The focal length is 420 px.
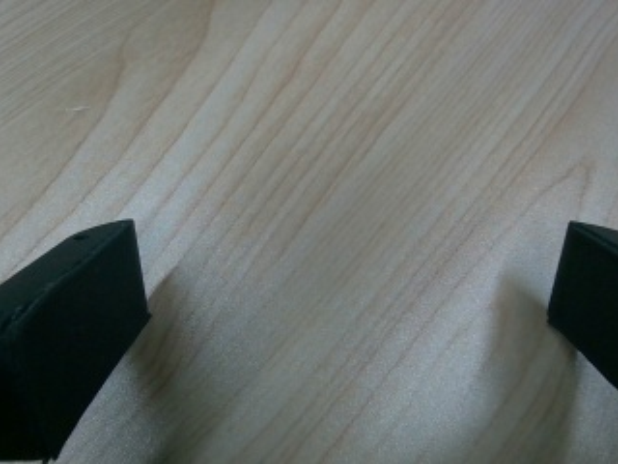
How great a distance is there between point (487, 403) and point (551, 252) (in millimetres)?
41

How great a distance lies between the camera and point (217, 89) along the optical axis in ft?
0.41

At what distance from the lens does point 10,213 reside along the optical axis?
0.11 meters

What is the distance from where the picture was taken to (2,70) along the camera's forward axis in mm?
129

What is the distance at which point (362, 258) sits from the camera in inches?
4.06

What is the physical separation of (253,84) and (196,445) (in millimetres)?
97

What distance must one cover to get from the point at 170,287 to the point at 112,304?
0.03 metres

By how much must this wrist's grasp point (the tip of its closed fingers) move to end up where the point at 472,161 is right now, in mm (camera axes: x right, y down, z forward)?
(34, -21, 3)

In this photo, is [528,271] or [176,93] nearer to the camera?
[528,271]

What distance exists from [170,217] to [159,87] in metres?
0.04

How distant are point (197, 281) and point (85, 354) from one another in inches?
1.38

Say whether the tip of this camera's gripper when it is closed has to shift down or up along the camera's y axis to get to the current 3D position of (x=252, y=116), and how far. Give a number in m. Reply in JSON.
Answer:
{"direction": "up", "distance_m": 0.035}

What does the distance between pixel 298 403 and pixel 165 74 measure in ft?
0.33

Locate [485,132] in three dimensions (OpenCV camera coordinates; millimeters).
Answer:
(50, -28, 118)

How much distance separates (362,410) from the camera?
8.9 cm

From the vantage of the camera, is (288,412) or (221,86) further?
(221,86)

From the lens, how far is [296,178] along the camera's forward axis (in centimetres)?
11.3

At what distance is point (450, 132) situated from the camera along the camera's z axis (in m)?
0.12

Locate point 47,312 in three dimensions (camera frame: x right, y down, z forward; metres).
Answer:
(-0.038, 0.012, 0.061)

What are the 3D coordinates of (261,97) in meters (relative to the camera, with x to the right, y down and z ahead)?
(-0.014, -0.040, 0.124)

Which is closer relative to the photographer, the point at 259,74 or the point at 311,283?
the point at 311,283

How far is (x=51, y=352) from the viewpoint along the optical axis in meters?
0.06

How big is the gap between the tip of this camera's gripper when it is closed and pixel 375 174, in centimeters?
1.9

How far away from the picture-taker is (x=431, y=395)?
0.09m

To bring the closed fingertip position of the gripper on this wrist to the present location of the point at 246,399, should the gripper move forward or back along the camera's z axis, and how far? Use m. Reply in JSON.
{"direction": "back", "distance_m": 0.021}
